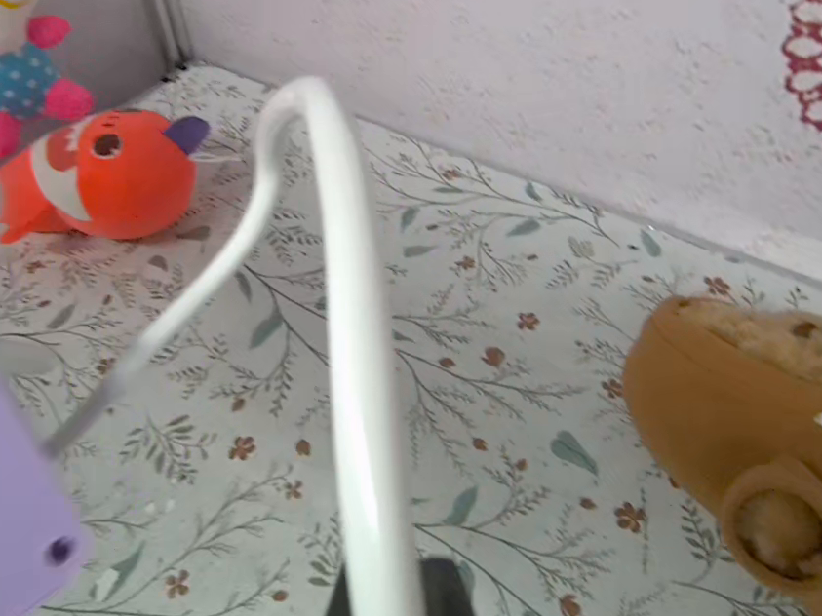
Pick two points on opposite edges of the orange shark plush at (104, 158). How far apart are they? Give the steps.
Physical span ≈ 9.1 cm
Edges: (103, 115), (106, 237)
Span in pixels = sqrt((106 - 103)^2 + (237 - 115)^2) = 122 px
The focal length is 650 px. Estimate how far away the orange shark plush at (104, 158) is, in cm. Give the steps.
Distance from the camera = focal length * physical span / span in pixels = 650 * 9.1 / 122 = 48.5 cm
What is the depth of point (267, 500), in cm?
39.4
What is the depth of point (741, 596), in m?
0.343
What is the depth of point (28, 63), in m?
0.613
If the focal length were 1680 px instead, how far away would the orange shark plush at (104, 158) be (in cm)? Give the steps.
Distance from the camera = focal length * physical span / span in pixels = 1680 * 9.1 / 122 = 125.3 cm
